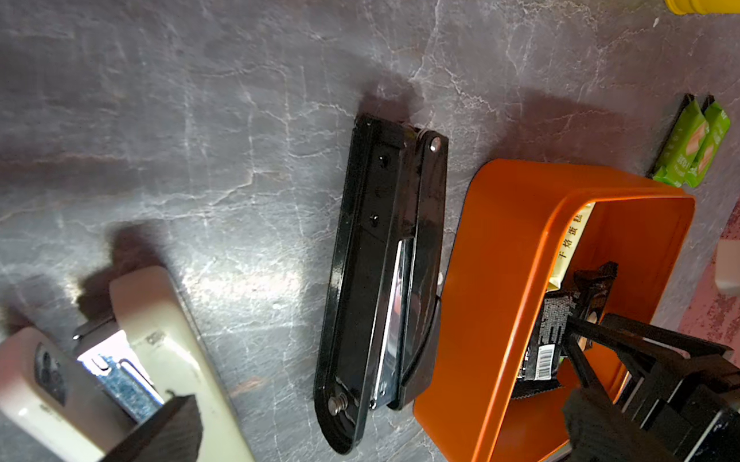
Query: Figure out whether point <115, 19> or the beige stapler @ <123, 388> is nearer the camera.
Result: point <115, 19>
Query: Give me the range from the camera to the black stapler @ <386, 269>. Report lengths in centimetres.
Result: 17.2 centimetres
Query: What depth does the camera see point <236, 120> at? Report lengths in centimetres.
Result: 13.9 centimetres
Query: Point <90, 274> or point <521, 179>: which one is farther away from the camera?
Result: point <521, 179>
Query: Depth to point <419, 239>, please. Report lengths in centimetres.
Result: 17.7 centimetres
